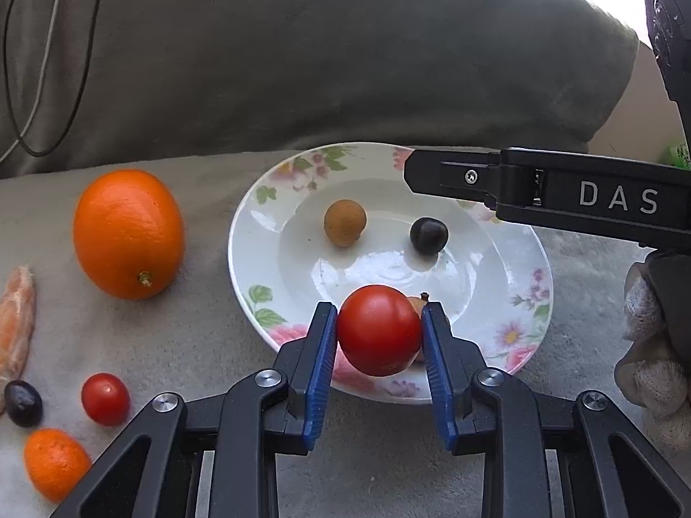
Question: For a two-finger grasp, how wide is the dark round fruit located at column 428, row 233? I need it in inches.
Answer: 1 inch.

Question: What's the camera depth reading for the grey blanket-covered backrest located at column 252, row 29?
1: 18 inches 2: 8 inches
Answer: 2: 8 inches

